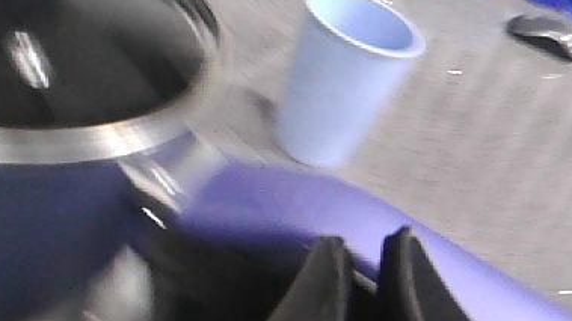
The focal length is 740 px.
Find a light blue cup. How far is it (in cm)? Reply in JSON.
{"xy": [356, 48], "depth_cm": 45.6}
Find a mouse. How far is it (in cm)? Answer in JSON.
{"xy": [541, 32], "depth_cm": 88.7}
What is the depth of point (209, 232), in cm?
22.9
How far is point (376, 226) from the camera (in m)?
0.219
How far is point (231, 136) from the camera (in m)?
0.498
